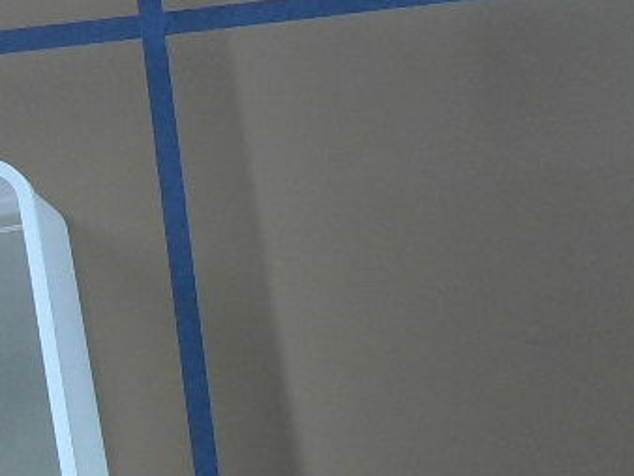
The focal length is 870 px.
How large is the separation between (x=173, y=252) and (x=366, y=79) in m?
0.108

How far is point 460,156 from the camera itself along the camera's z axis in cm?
37.1

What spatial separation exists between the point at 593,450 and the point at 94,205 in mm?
231

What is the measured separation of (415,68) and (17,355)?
203 millimetres

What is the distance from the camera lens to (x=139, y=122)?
35.6cm

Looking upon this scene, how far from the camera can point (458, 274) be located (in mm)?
371

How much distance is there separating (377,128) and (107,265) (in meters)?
0.126

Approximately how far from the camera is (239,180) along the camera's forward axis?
0.361 meters

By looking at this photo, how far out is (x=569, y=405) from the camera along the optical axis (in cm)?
37.6

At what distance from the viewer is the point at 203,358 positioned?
1.180 ft

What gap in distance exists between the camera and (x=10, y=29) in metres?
0.351

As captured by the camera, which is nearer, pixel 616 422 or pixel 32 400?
pixel 32 400

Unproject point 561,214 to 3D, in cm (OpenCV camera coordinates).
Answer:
(10.3, -1.0, 37.6)

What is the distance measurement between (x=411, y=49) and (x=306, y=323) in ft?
0.405

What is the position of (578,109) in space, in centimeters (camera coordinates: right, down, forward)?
(11.1, -5.5, 37.6)

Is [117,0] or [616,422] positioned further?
[616,422]

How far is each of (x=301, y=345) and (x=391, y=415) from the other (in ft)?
0.154

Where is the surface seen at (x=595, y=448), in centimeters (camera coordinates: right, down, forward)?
(11.6, 8.8, 37.7)

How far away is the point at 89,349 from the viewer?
1.164ft

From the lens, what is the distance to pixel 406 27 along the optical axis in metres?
0.369
